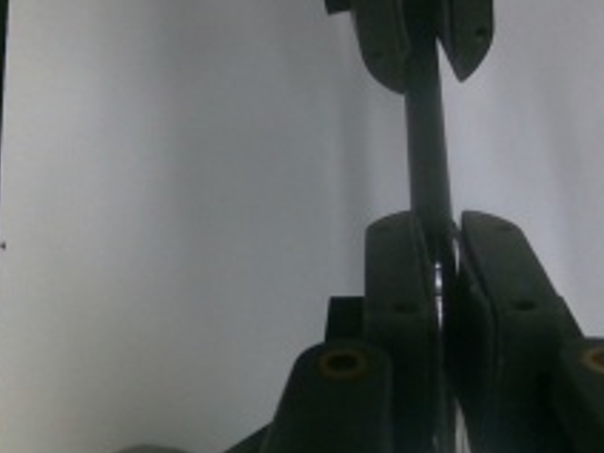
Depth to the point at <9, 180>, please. From where the picture was taken, the point at <9, 180> is about 0.210 m away.
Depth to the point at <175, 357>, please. From where the picture was taken, the point at <175, 357> is about 0.195 m away.
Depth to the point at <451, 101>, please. From where the picture was taken, the point at <451, 101> is about 0.189 m away.
